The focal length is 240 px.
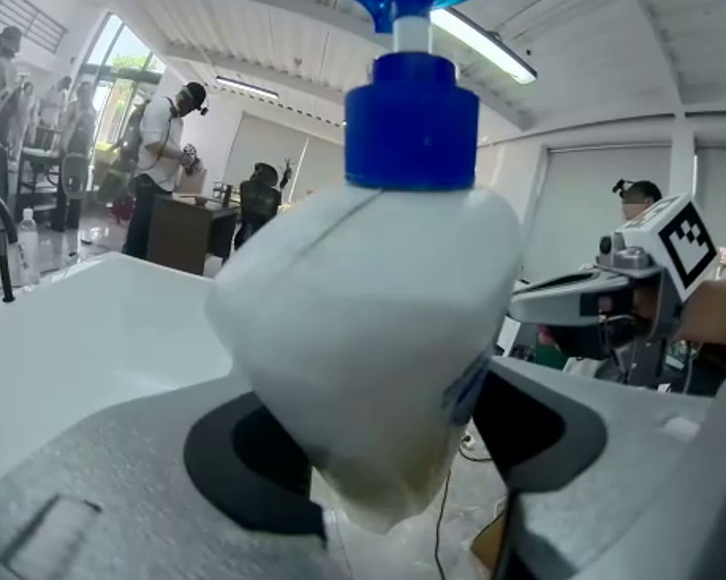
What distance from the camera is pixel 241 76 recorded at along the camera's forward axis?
314.8 cm

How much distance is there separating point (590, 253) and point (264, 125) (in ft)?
21.677

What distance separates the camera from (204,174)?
471.7 cm

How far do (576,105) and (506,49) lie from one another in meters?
1.319

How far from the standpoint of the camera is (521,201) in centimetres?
248.8

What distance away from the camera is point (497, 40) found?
957 mm

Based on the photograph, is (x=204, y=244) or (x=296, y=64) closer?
(x=204, y=244)

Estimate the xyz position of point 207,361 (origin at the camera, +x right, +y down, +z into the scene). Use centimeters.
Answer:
(-39.1, 18.9, 57.5)

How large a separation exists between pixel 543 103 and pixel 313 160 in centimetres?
487.8

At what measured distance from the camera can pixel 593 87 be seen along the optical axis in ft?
3.506

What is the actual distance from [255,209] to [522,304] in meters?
2.236

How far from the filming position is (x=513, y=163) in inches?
102.34

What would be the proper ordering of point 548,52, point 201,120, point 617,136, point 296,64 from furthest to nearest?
1. point 201,120
2. point 296,64
3. point 617,136
4. point 548,52

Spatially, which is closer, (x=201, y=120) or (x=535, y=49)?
(x=535, y=49)

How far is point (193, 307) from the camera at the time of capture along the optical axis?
77.9 centimetres

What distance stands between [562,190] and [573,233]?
0.584 meters

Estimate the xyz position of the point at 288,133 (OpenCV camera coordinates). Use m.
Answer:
(-1.913, -3.619, 4.909)

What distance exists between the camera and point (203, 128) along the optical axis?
14.197ft

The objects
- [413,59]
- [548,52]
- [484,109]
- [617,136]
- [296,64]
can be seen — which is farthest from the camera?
[296,64]

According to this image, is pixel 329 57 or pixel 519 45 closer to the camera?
pixel 519 45

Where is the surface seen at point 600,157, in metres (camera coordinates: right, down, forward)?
(2.552, -1.347, 1.539)

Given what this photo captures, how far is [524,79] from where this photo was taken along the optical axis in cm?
120.5

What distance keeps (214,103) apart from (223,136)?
0.847 meters
